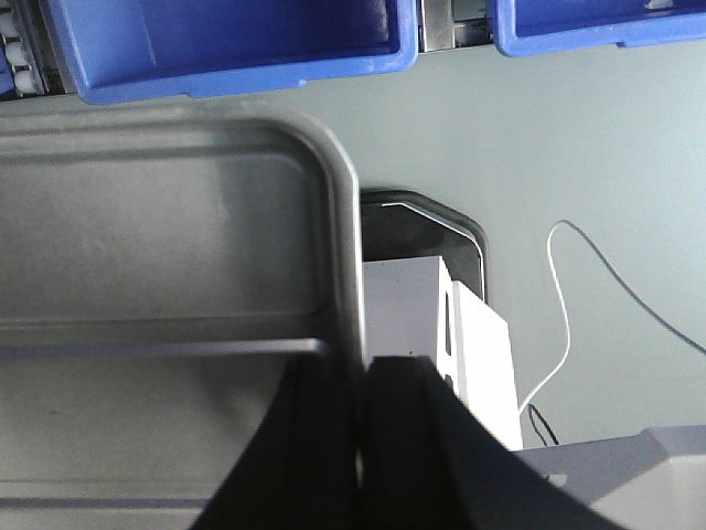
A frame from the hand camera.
camera to pixel column 704, row 273 distance pls
I need it in centimeters. Leave out the unit.
Answer:
105.2
Give the depth of pixel column 288, row 144 relative to the camera. I need it in centimeters. Leave out the unit.
Answer:
11.9
Which has the larger depth value, pixel column 429, row 486 or pixel column 509, row 181?
Answer:
pixel column 509, row 181
What is the distance between pixel column 3, row 294 and pixel column 509, row 181, measured point to point (centimeters)? Leave out the unit.
Answer:
85.0
camera to pixel column 3, row 294 distance pls
I need it in centimeters. Leave out the unit.
Answer:
13.3
Say which is nearer to the lens: pixel column 612, row 182 or pixel column 329, row 350.
Answer:
pixel column 329, row 350
Pixel column 429, row 486 to pixel column 288, row 144, how far (centimeters)? Leave out the unit.
Answer:
7.4
